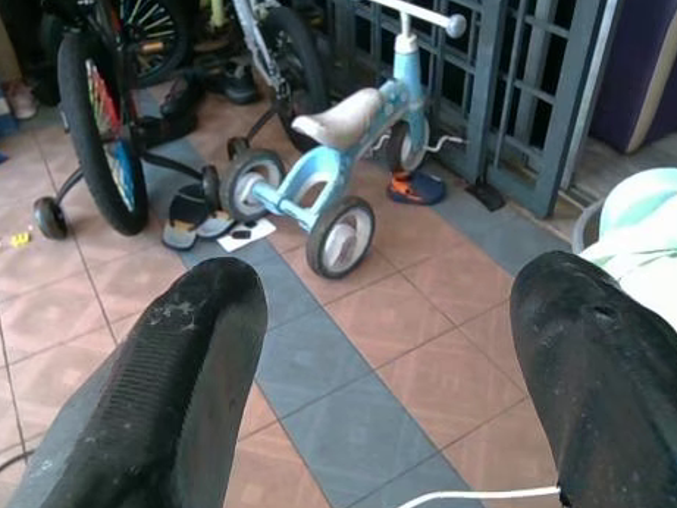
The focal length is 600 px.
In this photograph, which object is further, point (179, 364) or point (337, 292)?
point (337, 292)

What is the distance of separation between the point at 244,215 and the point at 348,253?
0.934 ft

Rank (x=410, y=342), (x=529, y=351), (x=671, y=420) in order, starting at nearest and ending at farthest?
(x=671, y=420)
(x=529, y=351)
(x=410, y=342)

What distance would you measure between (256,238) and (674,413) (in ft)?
4.363

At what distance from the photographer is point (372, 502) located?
927 millimetres

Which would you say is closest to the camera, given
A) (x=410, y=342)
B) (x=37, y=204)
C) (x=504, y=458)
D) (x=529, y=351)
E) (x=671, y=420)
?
(x=671, y=420)

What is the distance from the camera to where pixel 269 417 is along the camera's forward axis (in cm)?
103.9

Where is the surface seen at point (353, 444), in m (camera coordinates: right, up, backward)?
(0.025, -0.317, -0.997)

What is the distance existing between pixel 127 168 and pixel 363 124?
1.762 feet

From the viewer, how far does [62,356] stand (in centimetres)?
114.6

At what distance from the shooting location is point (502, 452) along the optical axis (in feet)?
3.177

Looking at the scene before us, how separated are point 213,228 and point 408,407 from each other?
0.625 m

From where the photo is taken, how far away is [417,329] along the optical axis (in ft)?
3.785

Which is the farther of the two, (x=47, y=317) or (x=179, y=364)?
(x=47, y=317)

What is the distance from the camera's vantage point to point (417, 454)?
975 millimetres

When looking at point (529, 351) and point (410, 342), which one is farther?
point (410, 342)

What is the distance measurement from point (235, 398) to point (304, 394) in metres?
1.009

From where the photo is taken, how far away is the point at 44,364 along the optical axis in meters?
1.134

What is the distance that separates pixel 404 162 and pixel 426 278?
1.156 feet

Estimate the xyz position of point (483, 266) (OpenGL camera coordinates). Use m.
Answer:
(0.309, -0.026, -1.262)

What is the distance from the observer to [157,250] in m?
1.351

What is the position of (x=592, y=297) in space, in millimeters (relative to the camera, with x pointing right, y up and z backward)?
(34, -6, -80)

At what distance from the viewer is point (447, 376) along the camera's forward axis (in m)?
1.074
